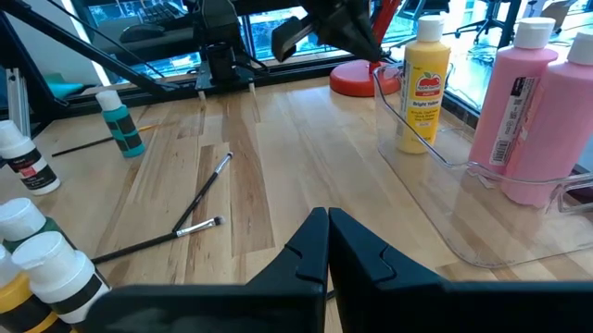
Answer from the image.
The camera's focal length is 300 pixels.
If the yellow bottle seen at (427, 54) and the thin black paintbrush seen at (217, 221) are sorted by x with reverse=True, which ends up last, the thin black paintbrush or the yellow bottle seen at (427, 54)?
[A] the yellow bottle
[B] the thin black paintbrush
=> [B] the thin black paintbrush
Which way would a fan aimed from the thin black paintbrush at the yellow bottle seen at (427, 54) push the air, left or right as seen by the camera?
[A] right
[B] left
=> [A] right
